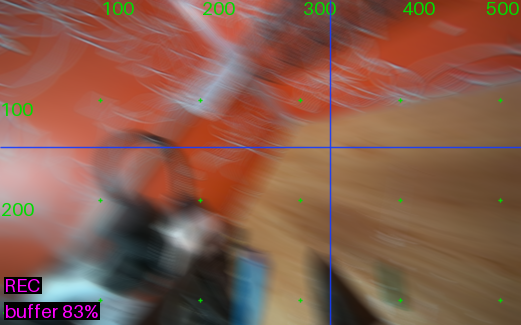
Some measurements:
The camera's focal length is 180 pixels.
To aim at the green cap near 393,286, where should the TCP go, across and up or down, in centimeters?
That's 23.5 cm right and 23.1 cm down.
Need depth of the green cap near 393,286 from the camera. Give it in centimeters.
Roughly 30.5 cm.
